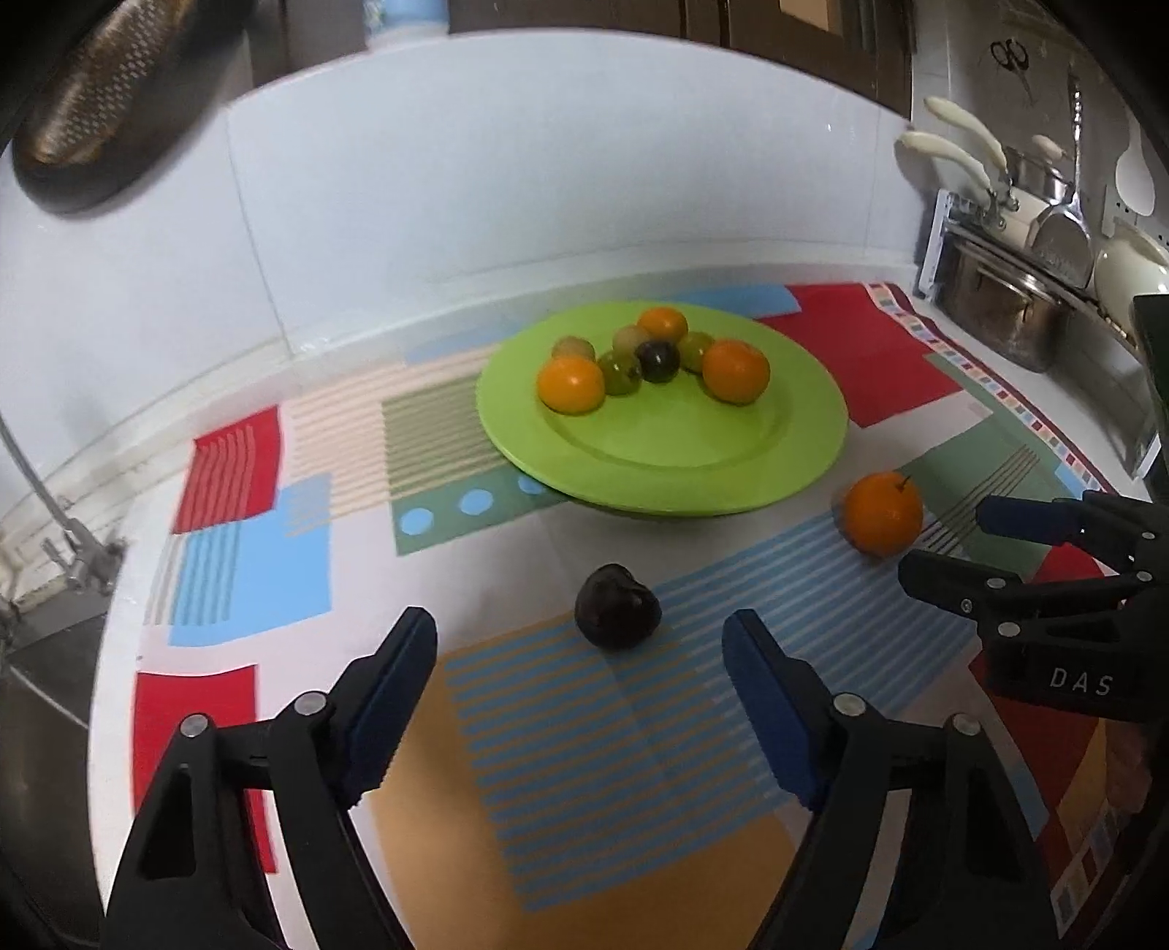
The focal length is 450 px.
the dark plum at [618, 607] width: 3.0cm
real distance the patterned cloth at [658, 768] to the dark plum at [618, 607]: 5.7cm
